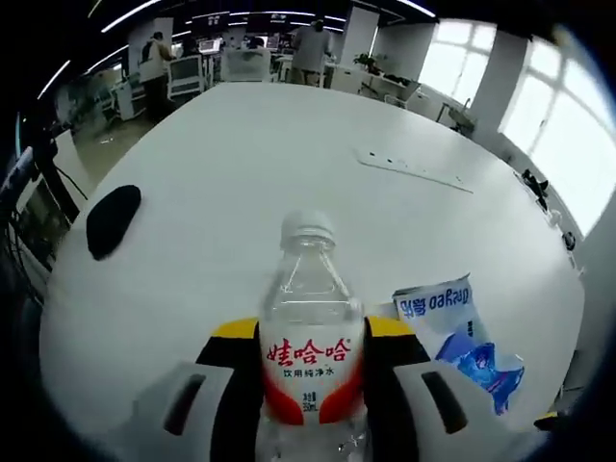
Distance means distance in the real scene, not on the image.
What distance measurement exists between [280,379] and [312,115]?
0.481 meters

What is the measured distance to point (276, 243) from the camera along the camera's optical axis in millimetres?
188

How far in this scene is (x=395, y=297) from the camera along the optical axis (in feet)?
0.499

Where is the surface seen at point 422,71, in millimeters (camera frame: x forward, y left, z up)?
(2834, -2271, 3328)

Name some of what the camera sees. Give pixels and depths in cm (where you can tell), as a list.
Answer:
- blue-and-white bag (462, 332): 13.7 cm
- water bottle (308, 327)
- white table (241, 165): 25.7 cm

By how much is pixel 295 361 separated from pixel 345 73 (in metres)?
3.199

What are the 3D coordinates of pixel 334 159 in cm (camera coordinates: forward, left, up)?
(30.3, -3.2, 11.0)

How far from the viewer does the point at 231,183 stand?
0.757 feet

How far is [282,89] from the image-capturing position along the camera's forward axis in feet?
1.935

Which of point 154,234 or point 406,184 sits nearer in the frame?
point 154,234

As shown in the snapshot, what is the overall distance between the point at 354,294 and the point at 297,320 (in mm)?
101

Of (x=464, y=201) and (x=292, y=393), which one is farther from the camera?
(x=464, y=201)

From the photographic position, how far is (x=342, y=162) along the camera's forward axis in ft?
0.985

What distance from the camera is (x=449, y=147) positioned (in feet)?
1.712

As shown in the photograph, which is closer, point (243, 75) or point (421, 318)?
point (421, 318)

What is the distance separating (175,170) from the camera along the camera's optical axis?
0.757 ft

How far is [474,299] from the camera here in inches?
7.06

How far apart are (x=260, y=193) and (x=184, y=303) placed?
144 mm
